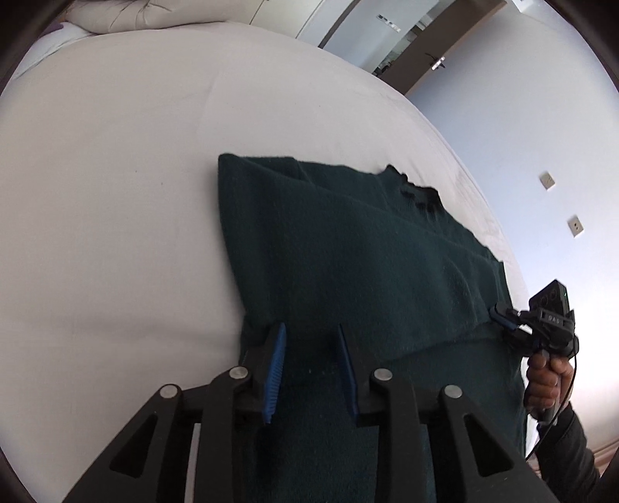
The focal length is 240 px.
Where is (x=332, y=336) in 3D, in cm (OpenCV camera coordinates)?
(1.2, 3.4, 11.5)

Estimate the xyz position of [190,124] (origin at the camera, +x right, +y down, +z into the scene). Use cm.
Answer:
(-9.5, -11.5, 14.8)

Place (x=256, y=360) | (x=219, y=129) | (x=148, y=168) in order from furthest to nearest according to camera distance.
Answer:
(x=219, y=129) → (x=148, y=168) → (x=256, y=360)

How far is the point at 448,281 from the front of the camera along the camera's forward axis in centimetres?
18.6

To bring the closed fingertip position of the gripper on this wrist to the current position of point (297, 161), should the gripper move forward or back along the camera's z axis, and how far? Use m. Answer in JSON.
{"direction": "forward", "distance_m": 0.034}

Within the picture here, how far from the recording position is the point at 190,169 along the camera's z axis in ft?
0.426

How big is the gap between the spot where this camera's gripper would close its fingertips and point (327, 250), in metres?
0.046

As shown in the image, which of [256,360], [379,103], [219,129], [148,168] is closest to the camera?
[256,360]

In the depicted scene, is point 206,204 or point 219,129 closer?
point 206,204

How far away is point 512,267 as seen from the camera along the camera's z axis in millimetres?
386

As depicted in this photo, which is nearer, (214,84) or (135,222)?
(135,222)

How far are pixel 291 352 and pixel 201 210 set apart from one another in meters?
0.090

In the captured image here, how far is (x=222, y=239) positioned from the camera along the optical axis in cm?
12.0

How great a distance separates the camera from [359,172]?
0.671 ft

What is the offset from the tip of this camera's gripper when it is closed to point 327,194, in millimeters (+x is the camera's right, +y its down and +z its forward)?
(13, -84, 22)

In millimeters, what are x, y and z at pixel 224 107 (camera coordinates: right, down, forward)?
(-80, -153, 178)

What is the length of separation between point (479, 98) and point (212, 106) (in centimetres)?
168.2

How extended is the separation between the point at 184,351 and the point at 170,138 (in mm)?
144

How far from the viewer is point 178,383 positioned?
0.080 m

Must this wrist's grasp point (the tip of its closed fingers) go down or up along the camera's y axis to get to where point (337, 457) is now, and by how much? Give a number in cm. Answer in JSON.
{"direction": "down", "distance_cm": 6.3}

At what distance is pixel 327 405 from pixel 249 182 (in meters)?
0.130

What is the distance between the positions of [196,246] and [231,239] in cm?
1.9

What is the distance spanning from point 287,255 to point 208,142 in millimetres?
110

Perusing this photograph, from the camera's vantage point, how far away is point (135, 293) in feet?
0.282

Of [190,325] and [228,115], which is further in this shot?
[228,115]

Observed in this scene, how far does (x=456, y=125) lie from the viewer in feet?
3.675

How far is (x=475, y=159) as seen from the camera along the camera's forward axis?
105.3 cm
